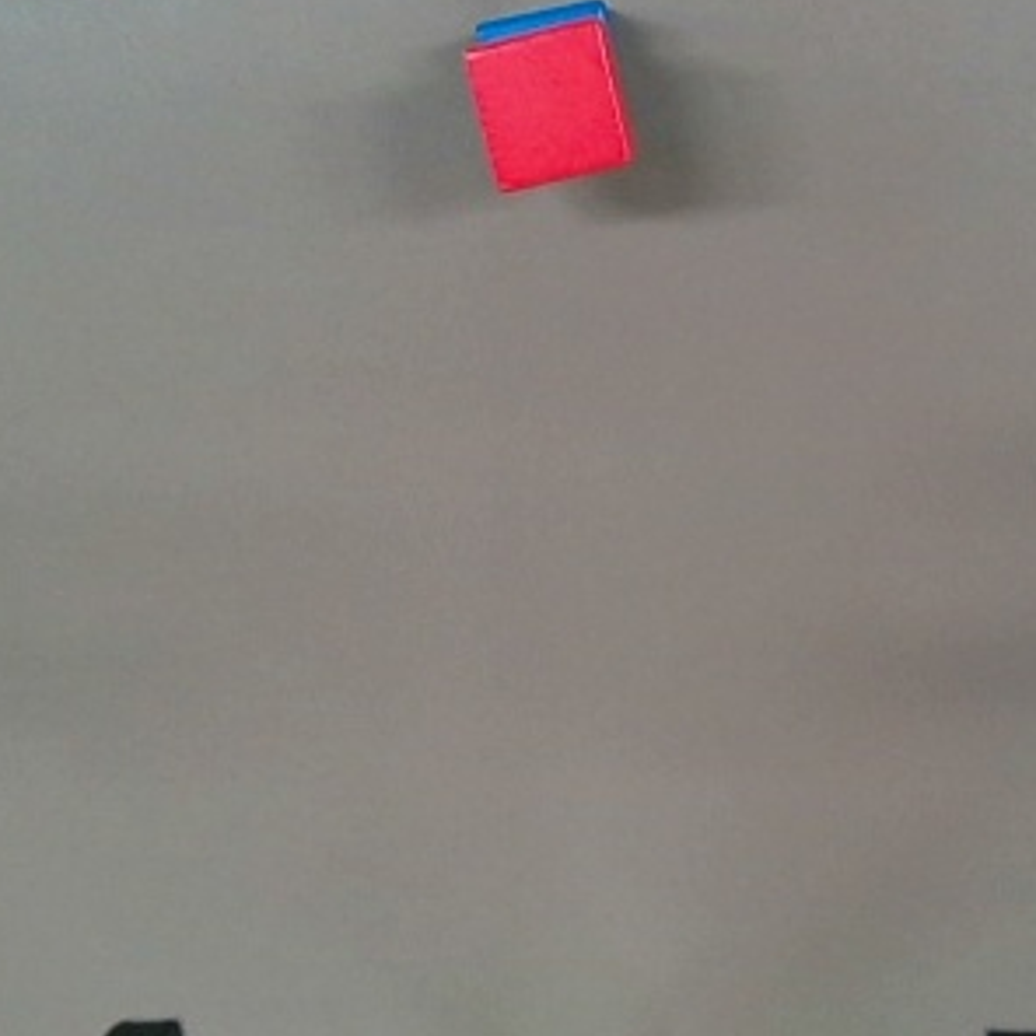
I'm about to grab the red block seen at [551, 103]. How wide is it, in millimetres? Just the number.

49

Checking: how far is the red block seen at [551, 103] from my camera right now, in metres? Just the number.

0.467

